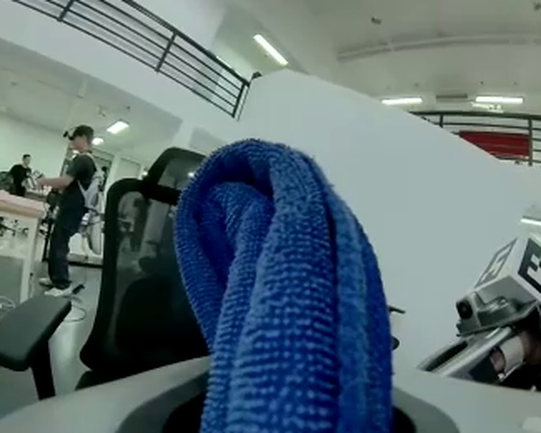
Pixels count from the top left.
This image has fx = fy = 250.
Prompt: Compare the depth of the spot at pixel (90, 84) and the spot at pixel (425, 233); which is closer to the camera?
Response: the spot at pixel (425, 233)

Prompt: The spot at pixel (505, 174) nearer to the lens than the spot at pixel (114, 200)? Return a boolean.
Response: false

Prompt: is the spot at pixel (275, 34) closer than 260 cm to the camera
Return a boolean.
Response: false

Prompt: How much extra distance from the camera does the spot at pixel (262, 0) have compared with the spot at pixel (162, 105)?
Response: 70 cm

